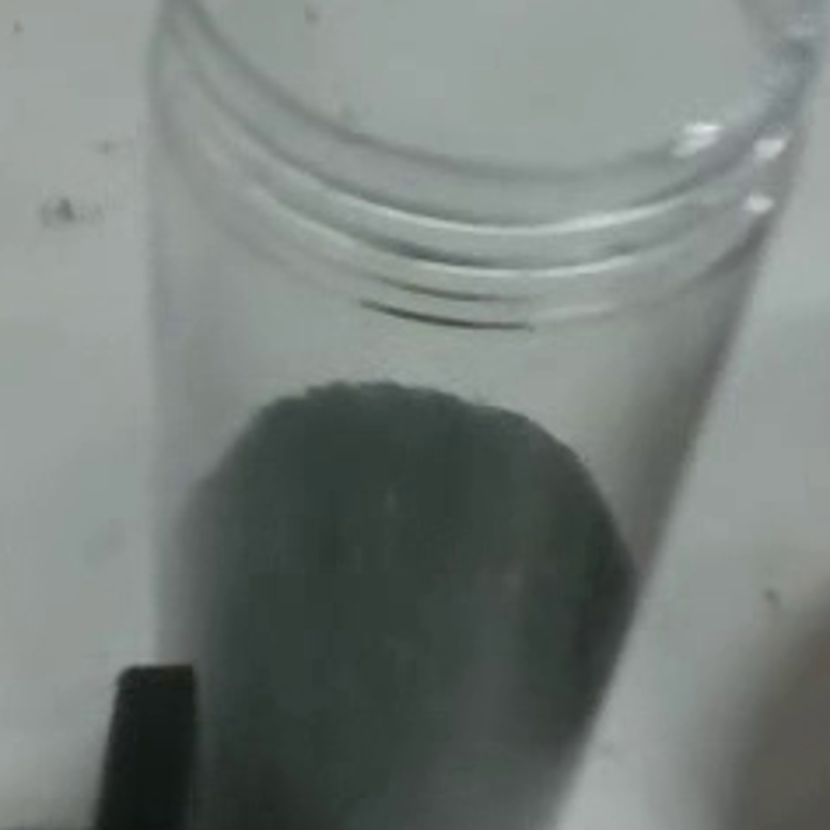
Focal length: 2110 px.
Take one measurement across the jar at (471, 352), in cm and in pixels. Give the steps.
Physical size ≈ 5.8 cm
Opposite edges: (156, 318), (717, 379)
Apparent size = √((717 − 156)² + (379 − 318)²) = 564 px
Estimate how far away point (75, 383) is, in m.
0.382
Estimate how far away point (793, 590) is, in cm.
36.4
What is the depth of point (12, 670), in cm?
34.6
